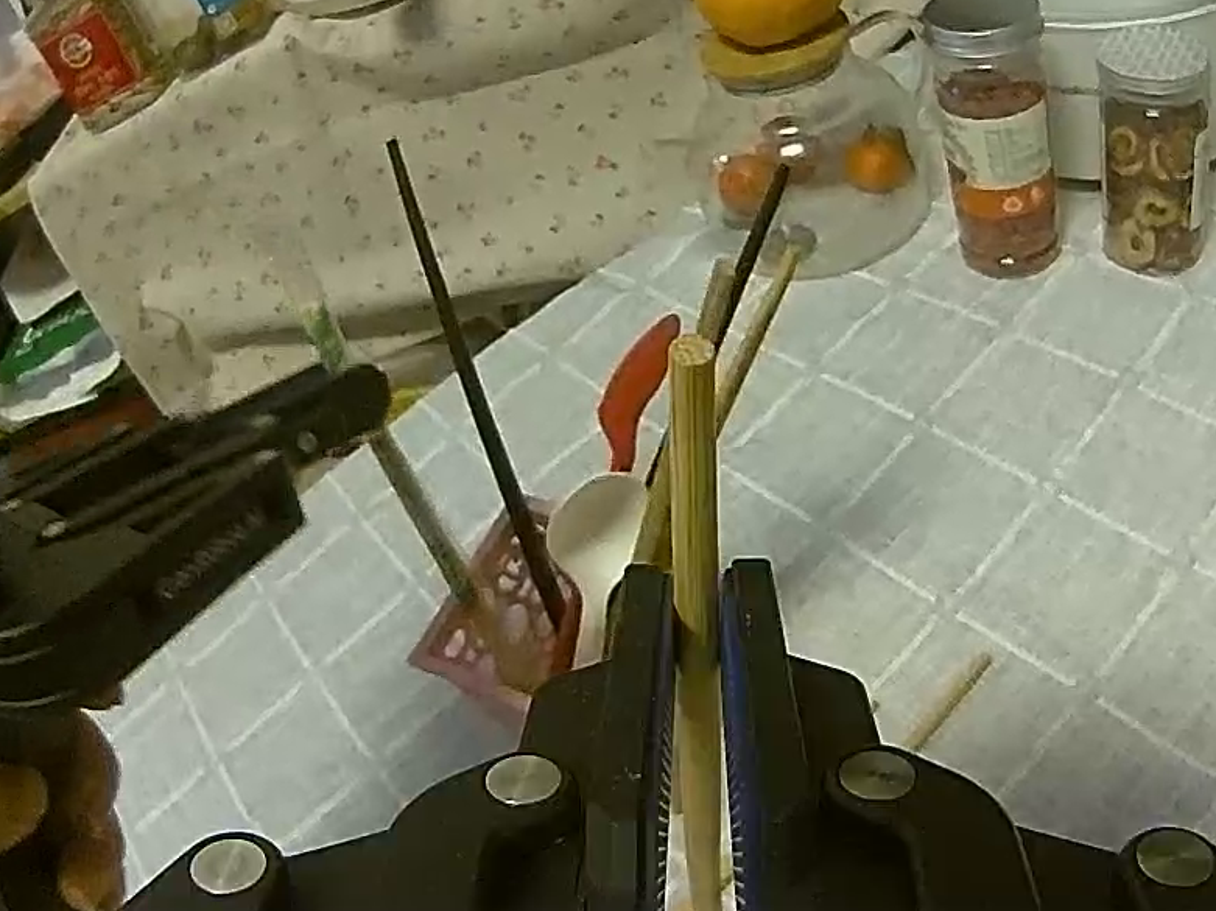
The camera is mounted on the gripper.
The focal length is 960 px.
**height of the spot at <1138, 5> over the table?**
12.8 cm

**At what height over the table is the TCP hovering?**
23.7 cm

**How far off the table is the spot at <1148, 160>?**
6.7 cm

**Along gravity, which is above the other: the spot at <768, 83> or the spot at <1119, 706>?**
the spot at <768, 83>

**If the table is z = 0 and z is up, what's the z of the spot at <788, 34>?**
13.6 cm

